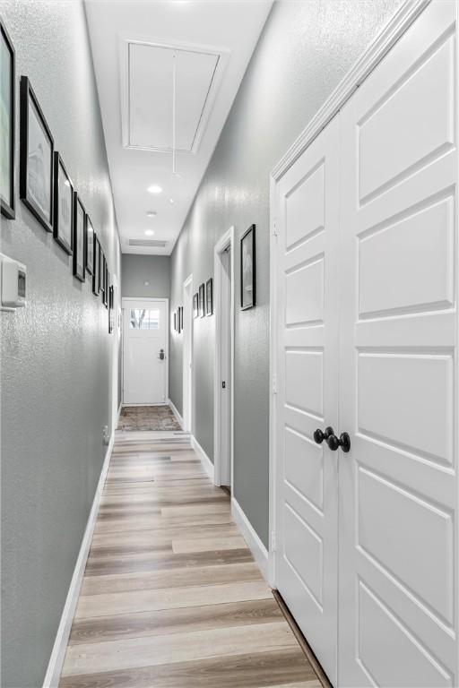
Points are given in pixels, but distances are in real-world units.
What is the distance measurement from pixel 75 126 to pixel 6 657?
2029 mm

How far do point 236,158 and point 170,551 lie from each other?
8.41ft

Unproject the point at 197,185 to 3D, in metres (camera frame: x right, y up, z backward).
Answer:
(-0.35, 1.72, -4.82)

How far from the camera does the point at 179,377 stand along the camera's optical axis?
690cm

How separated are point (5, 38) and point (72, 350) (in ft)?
4.09

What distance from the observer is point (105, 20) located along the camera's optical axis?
235cm

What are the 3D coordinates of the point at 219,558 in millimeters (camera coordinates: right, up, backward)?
(-58, -1211, -2498)

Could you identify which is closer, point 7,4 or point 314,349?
point 7,4

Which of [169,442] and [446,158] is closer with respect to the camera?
[446,158]

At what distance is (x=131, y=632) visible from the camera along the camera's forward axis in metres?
1.85

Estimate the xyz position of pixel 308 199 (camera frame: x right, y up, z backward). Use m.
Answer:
(0.32, 0.58, -1.76)

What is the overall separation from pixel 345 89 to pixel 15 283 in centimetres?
119

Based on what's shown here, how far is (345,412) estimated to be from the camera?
146 centimetres

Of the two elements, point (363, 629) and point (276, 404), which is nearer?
point (363, 629)

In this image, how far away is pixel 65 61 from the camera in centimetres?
174

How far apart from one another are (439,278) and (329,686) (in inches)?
57.4

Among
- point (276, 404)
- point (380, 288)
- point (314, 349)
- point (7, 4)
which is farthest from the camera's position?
point (276, 404)

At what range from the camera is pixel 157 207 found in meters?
5.60

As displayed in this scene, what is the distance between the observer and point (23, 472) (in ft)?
3.65

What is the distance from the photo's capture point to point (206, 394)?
4395 mm

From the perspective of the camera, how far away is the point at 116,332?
19.6 ft

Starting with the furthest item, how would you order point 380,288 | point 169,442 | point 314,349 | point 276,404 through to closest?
point 169,442
point 276,404
point 314,349
point 380,288

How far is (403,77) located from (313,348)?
92 centimetres
